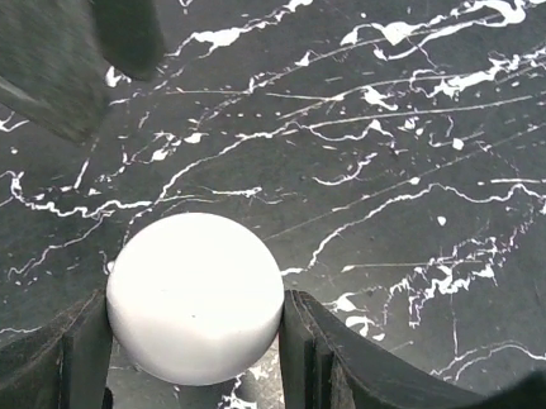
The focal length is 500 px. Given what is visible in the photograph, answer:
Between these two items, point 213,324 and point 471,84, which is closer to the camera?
point 213,324

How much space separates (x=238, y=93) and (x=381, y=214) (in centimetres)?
10.9

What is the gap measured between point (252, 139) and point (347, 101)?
6.2cm

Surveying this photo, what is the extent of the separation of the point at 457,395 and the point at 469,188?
24.6cm

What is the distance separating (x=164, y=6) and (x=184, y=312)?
24.2 centimetres

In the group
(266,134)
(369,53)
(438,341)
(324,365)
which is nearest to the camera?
(324,365)

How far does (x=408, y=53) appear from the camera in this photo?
0.320 metres

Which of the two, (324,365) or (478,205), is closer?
(324,365)

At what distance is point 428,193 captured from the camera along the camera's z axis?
0.293 meters

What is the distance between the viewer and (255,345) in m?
0.133

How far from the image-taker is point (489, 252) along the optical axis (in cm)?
28.6

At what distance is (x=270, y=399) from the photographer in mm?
247

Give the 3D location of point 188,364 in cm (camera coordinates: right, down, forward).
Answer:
(-2.3, 4.3, 13.1)

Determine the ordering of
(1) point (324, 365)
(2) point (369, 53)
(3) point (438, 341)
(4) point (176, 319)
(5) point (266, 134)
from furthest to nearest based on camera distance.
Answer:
(2) point (369, 53) > (5) point (266, 134) > (3) point (438, 341) > (4) point (176, 319) > (1) point (324, 365)

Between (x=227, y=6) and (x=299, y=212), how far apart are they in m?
0.138

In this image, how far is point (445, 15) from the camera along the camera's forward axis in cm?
33.2

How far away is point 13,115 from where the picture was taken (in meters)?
0.278

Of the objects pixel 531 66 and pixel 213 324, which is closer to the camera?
pixel 213 324

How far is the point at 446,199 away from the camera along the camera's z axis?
29.3 centimetres

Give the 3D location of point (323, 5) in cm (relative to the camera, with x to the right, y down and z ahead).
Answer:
(3.1, -12.3, 32.4)

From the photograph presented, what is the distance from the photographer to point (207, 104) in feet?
0.965

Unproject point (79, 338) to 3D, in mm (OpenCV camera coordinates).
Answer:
(-42, 29, 103)

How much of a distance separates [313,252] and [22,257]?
6.19 inches
